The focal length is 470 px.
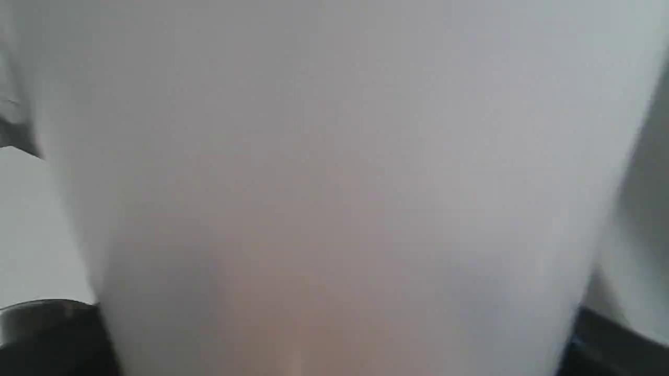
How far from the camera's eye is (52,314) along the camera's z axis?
0.286m

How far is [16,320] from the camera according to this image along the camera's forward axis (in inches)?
11.06

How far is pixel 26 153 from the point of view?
80.2cm
